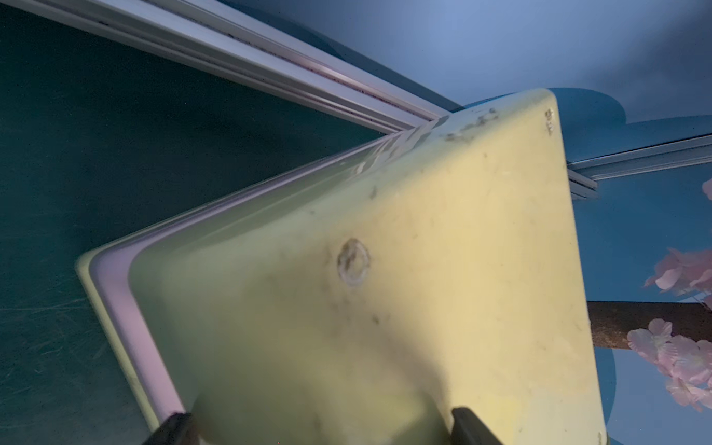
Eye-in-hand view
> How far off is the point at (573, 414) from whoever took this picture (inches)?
Maybe 6.6 inches.
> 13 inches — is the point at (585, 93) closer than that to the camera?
nope
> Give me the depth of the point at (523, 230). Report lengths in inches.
It's 5.2 inches away.
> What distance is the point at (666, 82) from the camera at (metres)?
About 0.417 metres.
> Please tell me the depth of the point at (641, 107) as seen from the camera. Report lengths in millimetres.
I'd say 478 millimetres.
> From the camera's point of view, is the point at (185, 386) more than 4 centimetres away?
yep
